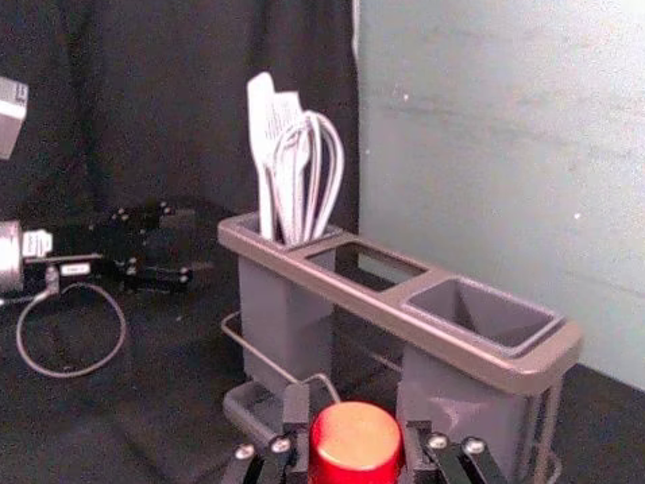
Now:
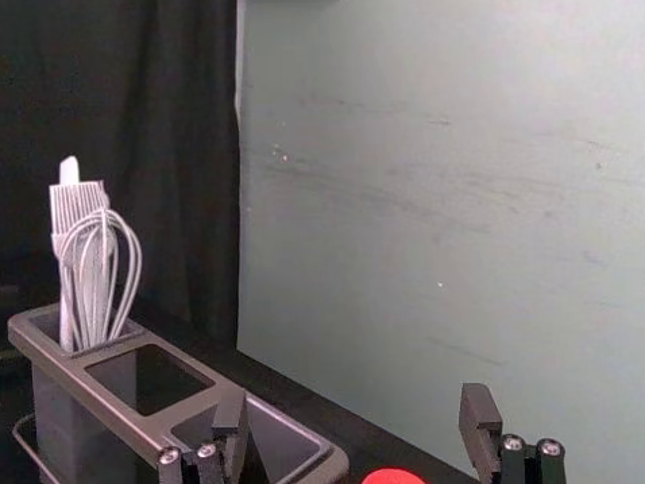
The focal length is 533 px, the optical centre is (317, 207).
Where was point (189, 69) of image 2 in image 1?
[308, 12]
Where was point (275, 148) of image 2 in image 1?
[396, 88]
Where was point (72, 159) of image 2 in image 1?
[263, 76]
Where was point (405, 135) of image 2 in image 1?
[539, 62]
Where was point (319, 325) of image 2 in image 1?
[442, 262]
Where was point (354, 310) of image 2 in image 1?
[480, 246]
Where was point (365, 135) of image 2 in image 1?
[493, 66]
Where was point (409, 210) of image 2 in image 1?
[543, 141]
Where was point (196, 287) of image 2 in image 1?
hidden
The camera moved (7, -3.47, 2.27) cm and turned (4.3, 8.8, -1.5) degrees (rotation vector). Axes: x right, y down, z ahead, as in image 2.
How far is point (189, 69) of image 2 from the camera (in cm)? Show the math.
In image 1: (308, 12)
Lens distortion: small
With the camera's turn undone = (308, 12) rotated by (-4.3, -8.8, 1.5) degrees = (231, 53)
Parallax in x = 231 - 189 = 42 px
Pixels from centre = 231 - 317 = -86 px
Depth = (focal length * move right - pixels from centre * move ahead) / parallax = (533 * 7 - (-86) * 2.27) / 42 = (3731 - (-195.22)) / 42 = 3926.22 / 42 = 93.5 cm
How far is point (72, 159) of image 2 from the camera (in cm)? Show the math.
In image 1: (263, 76)
Lens distortion: small
With the camera's turn undone = (263, 76) rotated by (-4.3, -8.8, 1.5) degrees = (183, 112)
Parallax in x = 183 - 72 = 111 px
Pixels from centre = 183 - 317 = -134 px
Depth = (focal length * move right - pixels from centre * move ahead) / parallax = (533 * 7 - (-134) * 2.27) / 111 = (3731 - (-304.18)) / 111 = 4035.18 / 111 = 36.4 cm
